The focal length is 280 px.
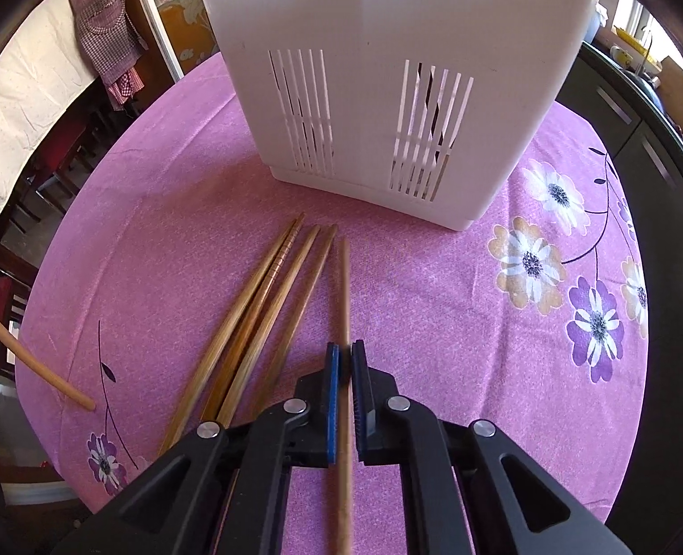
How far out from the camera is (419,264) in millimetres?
145

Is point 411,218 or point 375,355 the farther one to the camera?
point 411,218

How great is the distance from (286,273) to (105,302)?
0.471 ft

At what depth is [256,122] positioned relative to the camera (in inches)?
4.80

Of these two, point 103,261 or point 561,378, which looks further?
point 103,261

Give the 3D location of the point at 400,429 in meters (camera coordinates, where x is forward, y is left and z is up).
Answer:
(0.070, -0.017, -0.044)

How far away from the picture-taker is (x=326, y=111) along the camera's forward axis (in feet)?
0.34

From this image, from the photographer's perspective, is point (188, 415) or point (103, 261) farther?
point (103, 261)

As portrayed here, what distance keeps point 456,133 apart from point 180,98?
335mm

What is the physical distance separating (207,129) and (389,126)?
19.1cm

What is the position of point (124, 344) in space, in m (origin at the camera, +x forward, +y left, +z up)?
(0.133, 0.140, -0.042)

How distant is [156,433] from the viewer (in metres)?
0.11

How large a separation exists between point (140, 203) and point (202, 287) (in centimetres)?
11.2

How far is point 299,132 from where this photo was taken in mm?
120

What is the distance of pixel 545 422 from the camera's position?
0.349 feet

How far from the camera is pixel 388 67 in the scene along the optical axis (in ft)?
0.24

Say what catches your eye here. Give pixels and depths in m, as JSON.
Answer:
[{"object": "white holder", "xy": [388, 80], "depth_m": 0.079}, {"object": "loose chopsticks", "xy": [271, 315], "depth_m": 0.134}]

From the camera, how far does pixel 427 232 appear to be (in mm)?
152
